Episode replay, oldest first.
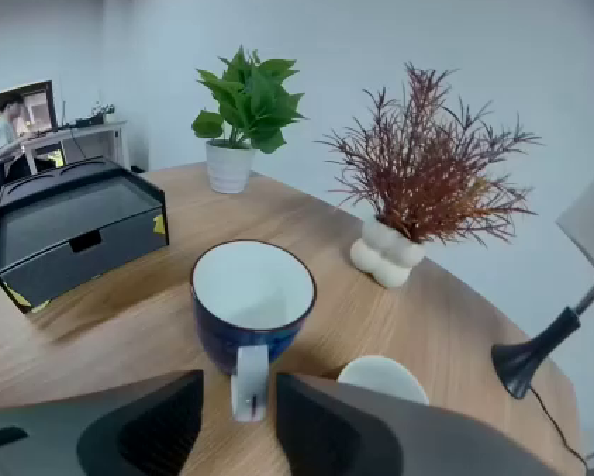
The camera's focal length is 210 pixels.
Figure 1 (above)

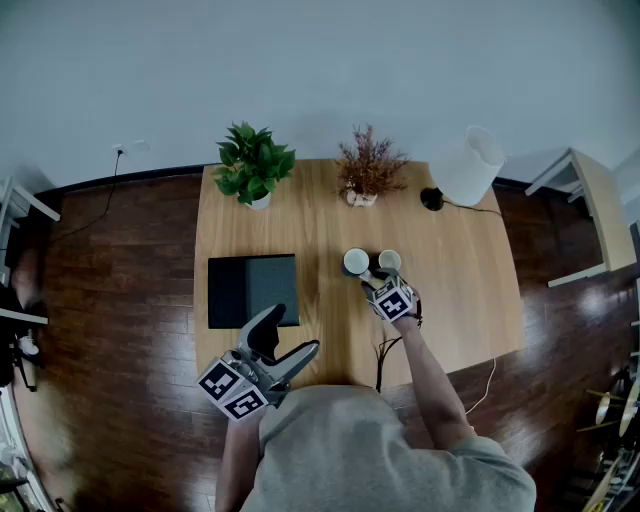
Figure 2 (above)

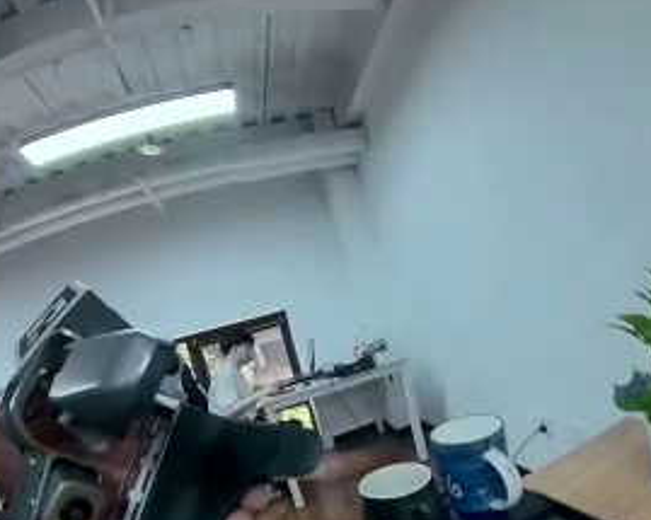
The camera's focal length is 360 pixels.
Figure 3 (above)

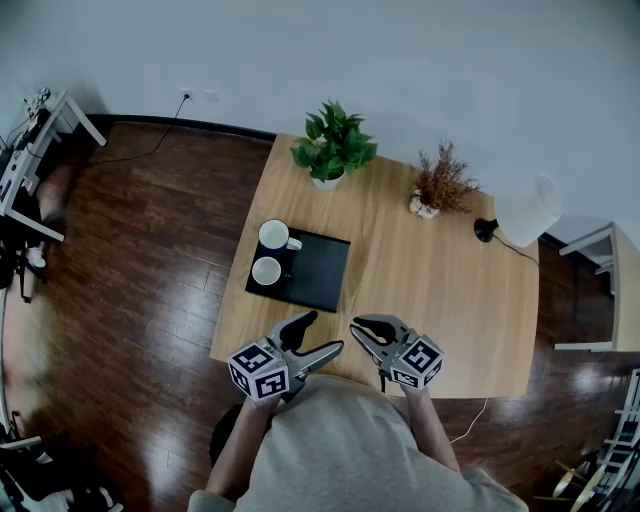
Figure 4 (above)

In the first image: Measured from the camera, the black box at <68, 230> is 147mm away.
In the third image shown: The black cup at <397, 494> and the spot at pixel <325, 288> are 3261mm apart.
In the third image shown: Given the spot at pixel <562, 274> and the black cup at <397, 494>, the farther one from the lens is the spot at pixel <562, 274>.
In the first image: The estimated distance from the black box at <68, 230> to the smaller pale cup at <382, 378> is 322mm.
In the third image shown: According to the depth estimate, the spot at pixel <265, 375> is 3505mm from the camera.
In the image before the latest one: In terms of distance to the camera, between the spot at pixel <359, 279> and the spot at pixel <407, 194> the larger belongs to the spot at pixel <359, 279>.
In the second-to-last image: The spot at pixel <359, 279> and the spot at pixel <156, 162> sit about 2026mm from each other.
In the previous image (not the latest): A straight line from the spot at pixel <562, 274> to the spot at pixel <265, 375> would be 2945mm long.
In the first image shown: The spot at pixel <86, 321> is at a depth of 127mm.
